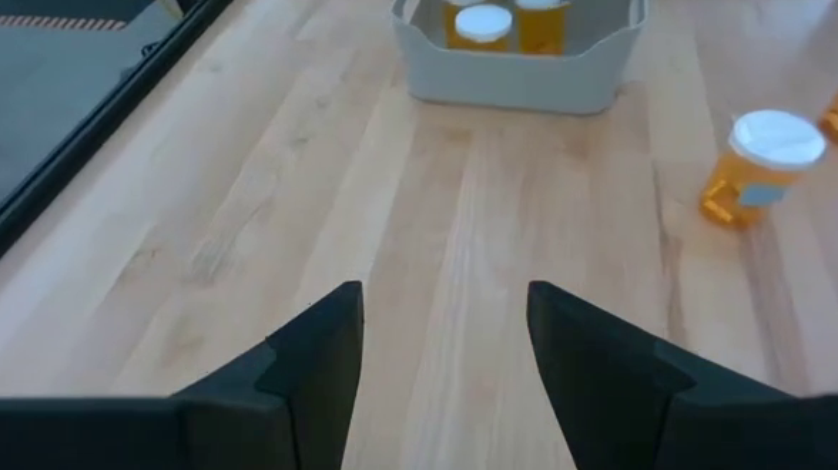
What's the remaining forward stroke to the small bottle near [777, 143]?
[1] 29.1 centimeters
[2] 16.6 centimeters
[2]

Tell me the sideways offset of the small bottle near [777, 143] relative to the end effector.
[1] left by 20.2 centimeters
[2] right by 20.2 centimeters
[2]

